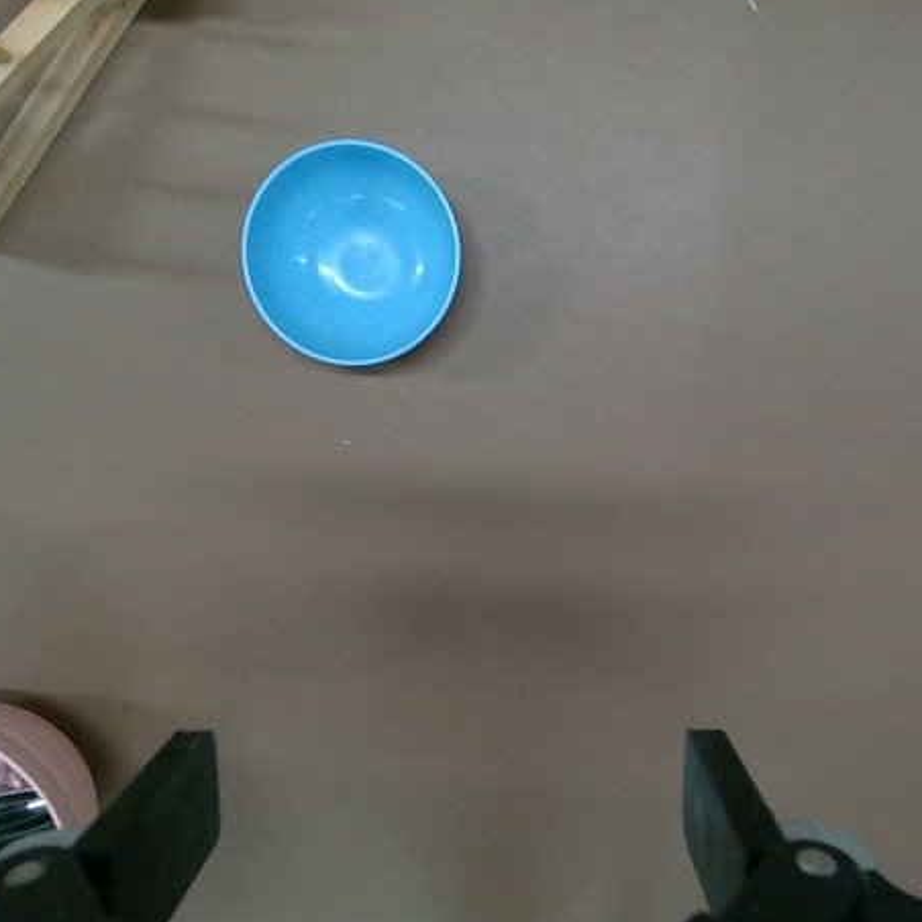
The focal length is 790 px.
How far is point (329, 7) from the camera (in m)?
0.508
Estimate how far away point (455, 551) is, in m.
0.562
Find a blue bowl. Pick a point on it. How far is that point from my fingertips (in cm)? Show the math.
Where the fingertips would meet: pixel (454, 746), depth: about 16.4 cm
Blue bowl: pixel (349, 229), depth: about 51.7 cm
Ahead = object depth - fingertip depth = 51.7 - 16.4 = 35.3 cm
Right of the fingertips: about -9.1 cm
Down from the fingertips: about -20.5 cm
Distance = sqrt(ahead^2 + right^2 + down^2) = sqrt(35.3^2 + (-9.1)^2 + (-20.5)^2) = 41.8 cm
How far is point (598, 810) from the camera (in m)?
0.589
